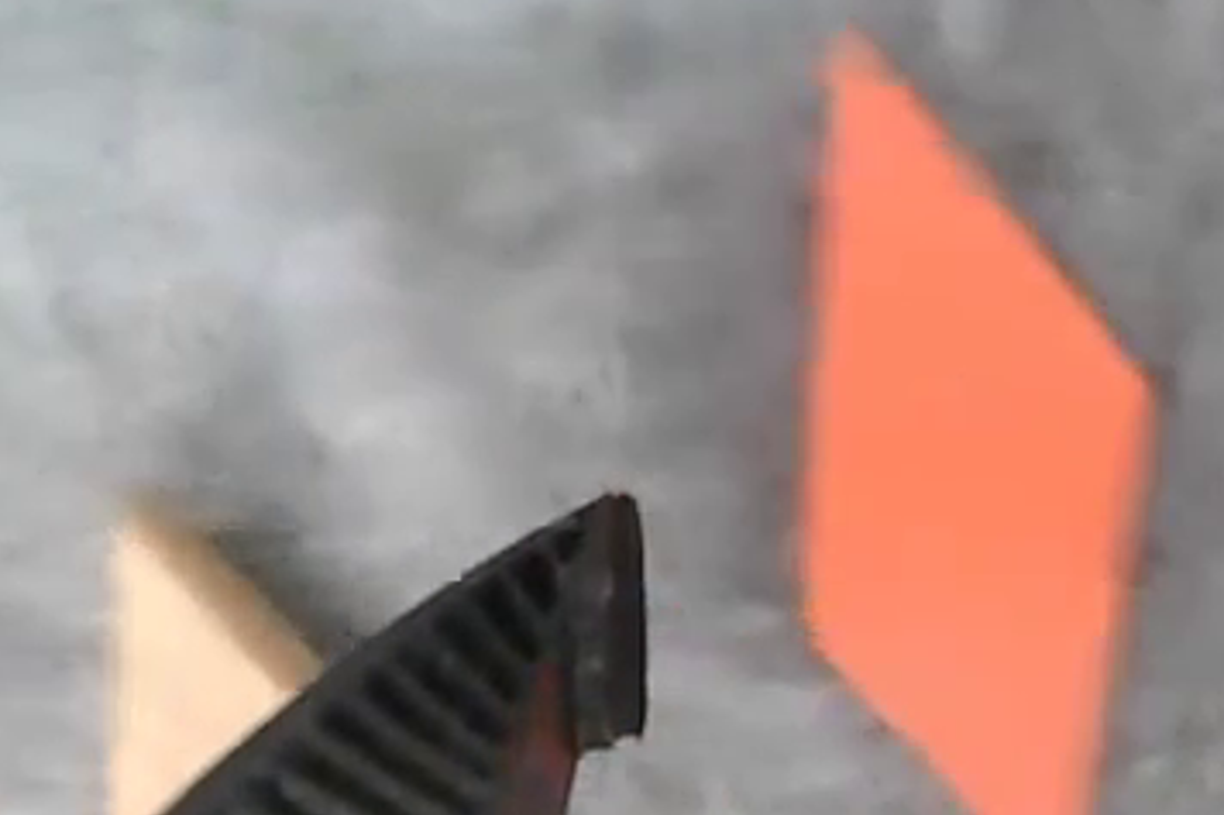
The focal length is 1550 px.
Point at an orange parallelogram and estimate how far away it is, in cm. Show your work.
Position in the image: (971, 465)
Opposite edges: (798, 453), (1151, 477)
Span in pixels = √((1151 − 798)² + (477 − 453)²) = 354 px
Real span ≈ 3.1 cm
Distance from the camera = focal length × real span ÷ span in pixels = 1550 × 3.1 ÷ 354 = 13.6 cm
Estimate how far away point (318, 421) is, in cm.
13.4
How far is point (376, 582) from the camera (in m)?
0.139
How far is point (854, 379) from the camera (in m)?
0.134
